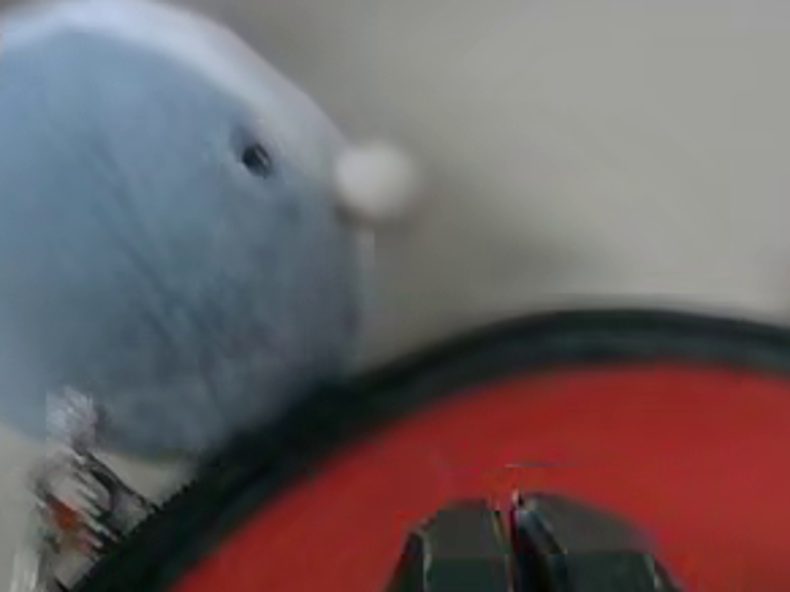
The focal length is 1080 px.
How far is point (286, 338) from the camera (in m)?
0.160
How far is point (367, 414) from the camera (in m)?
0.155
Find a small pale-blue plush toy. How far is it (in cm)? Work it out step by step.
Pixel: (126, 218)
Edge pixels: (69, 392), (210, 21)
Apparent span = √((210 − 69)² + (392 − 21)²) = 397 px
Physical span ≈ 5.8 cm
Distance from the camera = focal length × physical span / apparent span = 1080 × 5.8 / 397 = 15.8 cm
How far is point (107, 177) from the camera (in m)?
0.149
